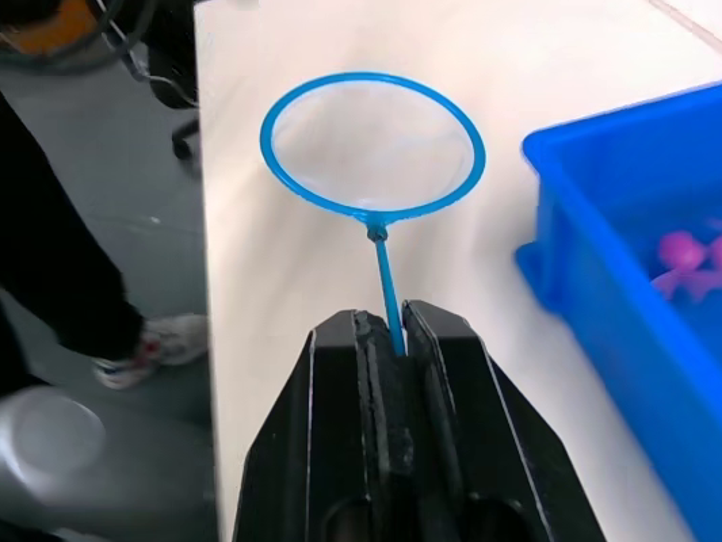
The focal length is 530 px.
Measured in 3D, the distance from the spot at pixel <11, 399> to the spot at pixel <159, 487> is 0.133 metres.
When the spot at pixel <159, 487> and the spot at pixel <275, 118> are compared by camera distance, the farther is the spot at pixel <159, 487>.
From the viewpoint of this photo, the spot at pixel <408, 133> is 0.187 metres away.
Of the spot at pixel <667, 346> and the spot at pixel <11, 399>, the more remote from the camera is the spot at pixel <11, 399>.
